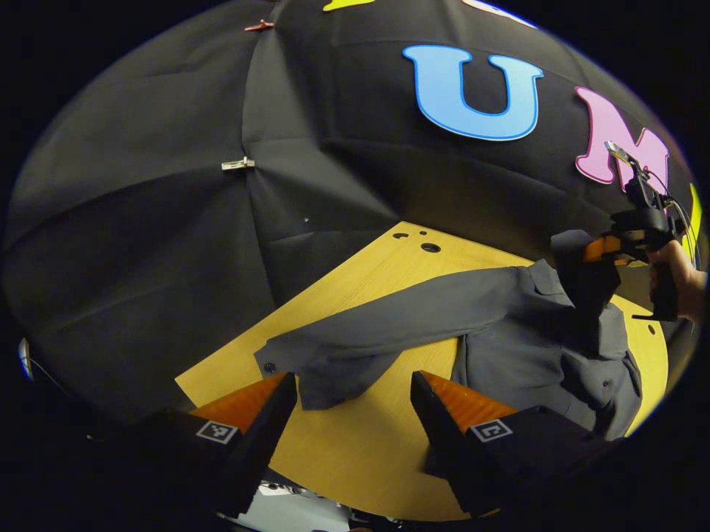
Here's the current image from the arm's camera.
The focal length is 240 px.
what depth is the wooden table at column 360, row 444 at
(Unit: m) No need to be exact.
0.19 m.
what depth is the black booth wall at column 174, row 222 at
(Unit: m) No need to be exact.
0.47 m.
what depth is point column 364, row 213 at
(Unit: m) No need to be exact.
0.74 m.
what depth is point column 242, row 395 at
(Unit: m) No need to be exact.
0.10 m.
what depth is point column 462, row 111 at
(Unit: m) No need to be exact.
0.39 m.
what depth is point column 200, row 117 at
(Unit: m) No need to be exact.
0.40 m.
